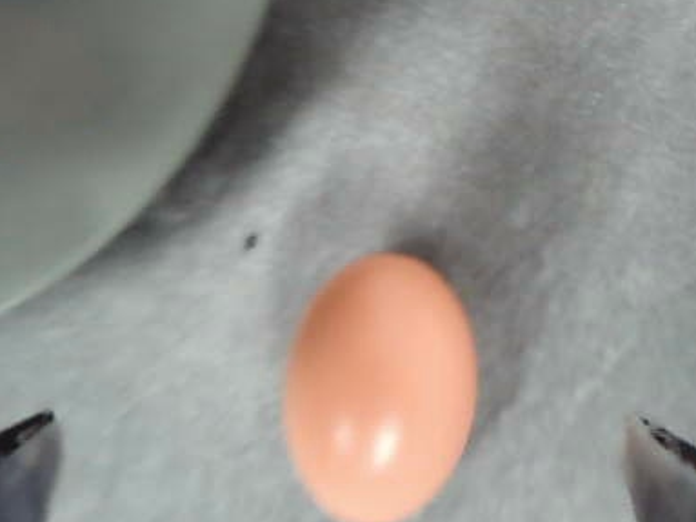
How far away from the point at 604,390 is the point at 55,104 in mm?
137

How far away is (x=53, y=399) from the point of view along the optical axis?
219 millimetres

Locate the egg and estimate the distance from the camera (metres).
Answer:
[380, 388], 0.168 metres

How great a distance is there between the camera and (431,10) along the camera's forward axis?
21.2cm

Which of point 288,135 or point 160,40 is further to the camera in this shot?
point 288,135

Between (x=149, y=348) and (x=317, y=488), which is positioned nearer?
(x=317, y=488)

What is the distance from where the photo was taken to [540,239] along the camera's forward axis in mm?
202

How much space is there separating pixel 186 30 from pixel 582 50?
10.1cm

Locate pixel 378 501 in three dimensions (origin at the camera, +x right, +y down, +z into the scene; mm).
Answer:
(7, 51, 173)

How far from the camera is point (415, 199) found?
0.208 m

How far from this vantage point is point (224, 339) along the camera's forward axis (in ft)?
0.700

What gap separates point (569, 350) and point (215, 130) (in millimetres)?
107

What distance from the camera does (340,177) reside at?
212 millimetres

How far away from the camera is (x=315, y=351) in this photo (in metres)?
0.175

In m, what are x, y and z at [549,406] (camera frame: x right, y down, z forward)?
(0.049, 0.036, 0.199)

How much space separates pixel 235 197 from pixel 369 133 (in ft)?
0.128

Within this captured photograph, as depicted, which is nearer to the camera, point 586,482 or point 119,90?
point 119,90

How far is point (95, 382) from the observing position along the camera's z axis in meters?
0.218
